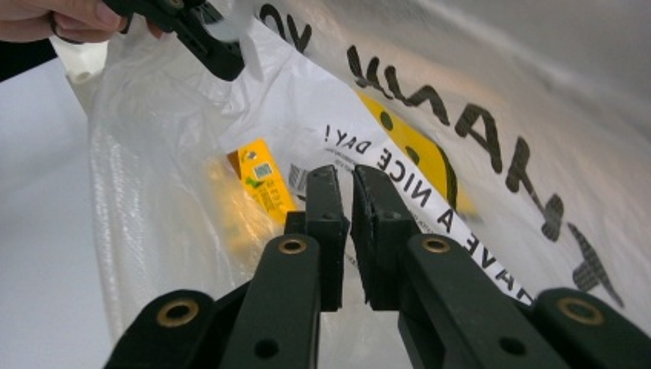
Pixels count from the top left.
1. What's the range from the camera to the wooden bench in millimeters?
not in this picture
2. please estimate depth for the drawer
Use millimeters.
drawer not visible
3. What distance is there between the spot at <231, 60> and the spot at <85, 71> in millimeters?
390 mm
